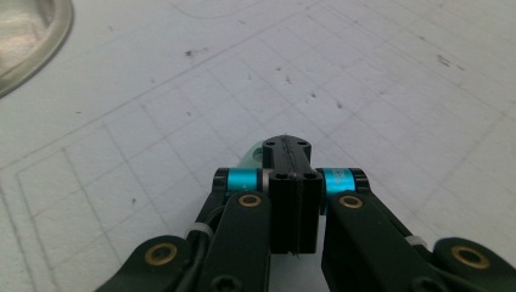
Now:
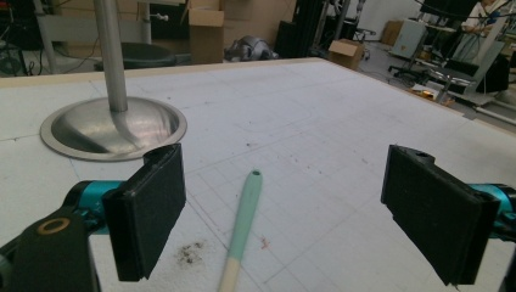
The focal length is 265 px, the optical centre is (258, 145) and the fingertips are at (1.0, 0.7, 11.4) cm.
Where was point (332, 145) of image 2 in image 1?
[373, 30]
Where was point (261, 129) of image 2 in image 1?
[222, 10]
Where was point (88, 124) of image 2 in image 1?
out of view
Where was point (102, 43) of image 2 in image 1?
out of view
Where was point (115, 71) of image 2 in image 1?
out of view
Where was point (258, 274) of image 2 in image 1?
out of view
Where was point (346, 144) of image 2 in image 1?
[403, 23]
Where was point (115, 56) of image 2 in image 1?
out of view
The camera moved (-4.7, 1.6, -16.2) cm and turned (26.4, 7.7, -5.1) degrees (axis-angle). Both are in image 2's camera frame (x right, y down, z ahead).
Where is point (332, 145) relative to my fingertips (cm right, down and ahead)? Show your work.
Same point in image 1: (373, 30)
Lens distortion: small
With the camera's turn undone = (373, 30) rotated by (-26.4, -7.7, 5.1) degrees = (329, 168)
Parallax in y = 168 - 145 = 23 px
Pixels from centre = 168 - 145 = 23 px
Depth = (focal length * move down - pixels from centre * move ahead) / parallax = (265 * 1.6 - 23 * (-16.2)) / 23 = (424 - (-372.6)) / 23 = 796.6 / 23 = 34.6 cm
Right of the camera = (x - centre x) * depth / focal length = (332 - 258) * 34.6 / 265 = 9.7 cm
Down from the camera = (y - centre y) * depth / focal length = (145 - 145) * 34.6 / 265 = 0.0 cm
From the fingertips = (right, down, depth) - fingertips = (9.7, 0.0, 34.6) - (1.0, 0.7, 11.4) = (8.7, -0.7, 23.2) cm
Between the fingers? no
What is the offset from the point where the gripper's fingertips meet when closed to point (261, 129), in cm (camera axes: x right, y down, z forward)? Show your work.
Same point in image 1: (222, 10)
Lens distortion: small
With the camera's turn undone = (222, 10) rotated by (-26.4, -7.7, 5.1) degrees = (197, 137)
Parallax in x = 197 - 261 = -64 px
Pixels from centre = 197 - 258 = -61 px
Depth = (focal length * move right - pixels from centre * move ahead) / parallax = (265 * (-4.7) - (-61) * (-16.2)) / (-64) = (-1245.5 - 988.2) / (-64) = -2233.7 / (-64) = 34.9 cm
Right of the camera = (x - centre x) * depth / focal length = (261 - 258) * 34.9 / 265 = 0.4 cm
Down from the camera = (y - centre y) * depth / focal length = (129 - 145) * 34.9 / 265 = -2.1 cm
From the fingertips = (right, down, depth) - fingertips = (0.4, -2.1, 34.9) - (1.0, 0.7, 11.4) = (-0.6, -2.8, 23.5) cm
Between the fingers? no
